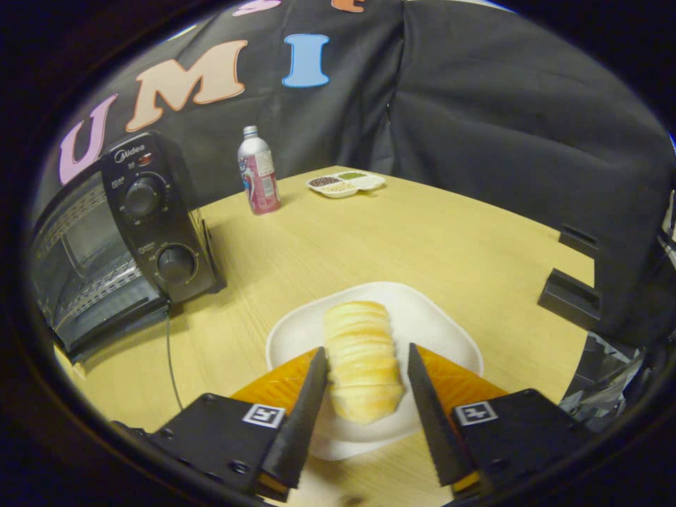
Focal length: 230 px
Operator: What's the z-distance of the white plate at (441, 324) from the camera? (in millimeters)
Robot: The white plate at (441, 324) sits about 154 mm away.
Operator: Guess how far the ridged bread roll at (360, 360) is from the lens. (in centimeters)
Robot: I'd say 12.6 cm.
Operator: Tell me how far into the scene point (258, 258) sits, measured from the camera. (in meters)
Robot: Point (258, 258) sits about 0.291 m away.
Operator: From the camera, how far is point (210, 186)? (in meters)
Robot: Approximately 0.584 m.
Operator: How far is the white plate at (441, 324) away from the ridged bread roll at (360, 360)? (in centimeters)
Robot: Close to 7.2 cm.
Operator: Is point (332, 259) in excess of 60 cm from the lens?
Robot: no
